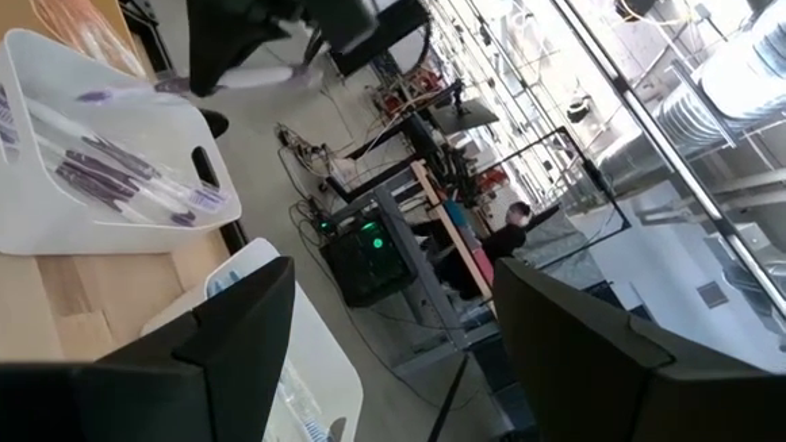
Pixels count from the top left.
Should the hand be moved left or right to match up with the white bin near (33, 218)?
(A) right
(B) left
B

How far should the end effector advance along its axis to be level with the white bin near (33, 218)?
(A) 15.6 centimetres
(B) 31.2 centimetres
A

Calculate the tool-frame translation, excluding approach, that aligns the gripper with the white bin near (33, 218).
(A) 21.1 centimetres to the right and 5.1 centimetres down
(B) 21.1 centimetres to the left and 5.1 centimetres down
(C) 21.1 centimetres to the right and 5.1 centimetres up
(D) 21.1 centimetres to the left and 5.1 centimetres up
B

